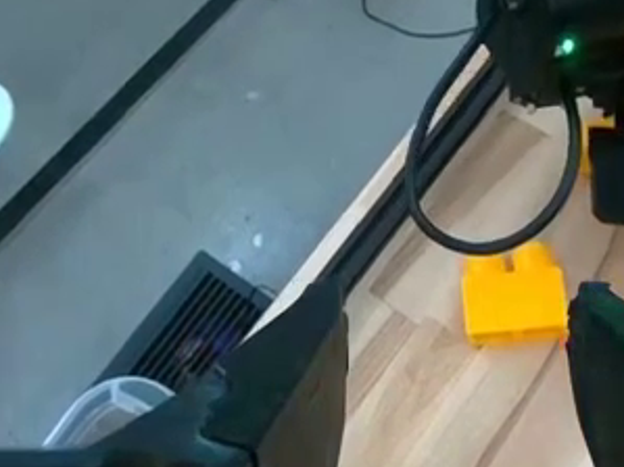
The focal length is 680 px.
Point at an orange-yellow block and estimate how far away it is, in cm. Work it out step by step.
Pixel: (514, 299)
Opposite edges: (464, 296), (564, 290)
Apparent size = √((564 − 464)² + (296 − 290)²) = 100 px
Real size ≈ 6.2 cm
Distance from the camera = focal length × real size ÷ apparent size = 680 × 6.2 ÷ 100 = 42.2 cm
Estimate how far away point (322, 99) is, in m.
1.599
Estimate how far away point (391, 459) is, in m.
0.423
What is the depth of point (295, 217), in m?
1.469
